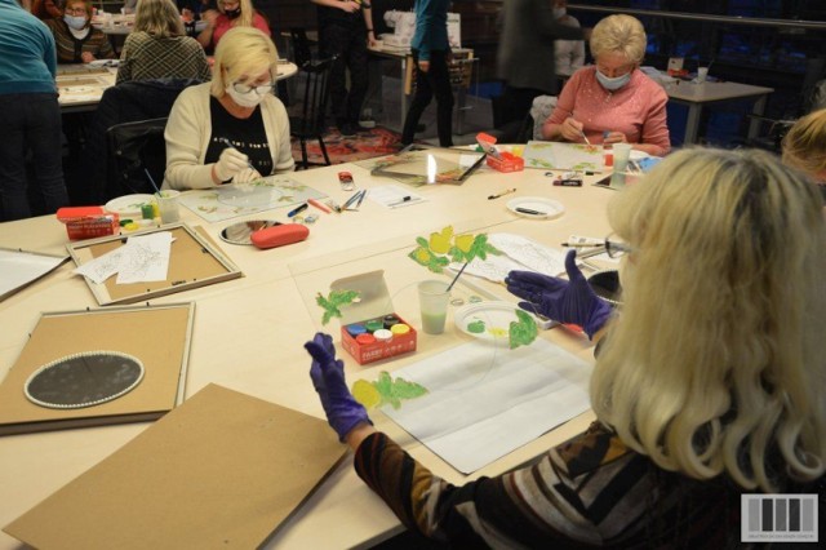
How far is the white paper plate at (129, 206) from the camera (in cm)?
195.3
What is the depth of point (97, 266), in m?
1.566
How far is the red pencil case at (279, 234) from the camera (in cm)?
173.5
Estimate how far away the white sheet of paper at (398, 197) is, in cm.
211.9
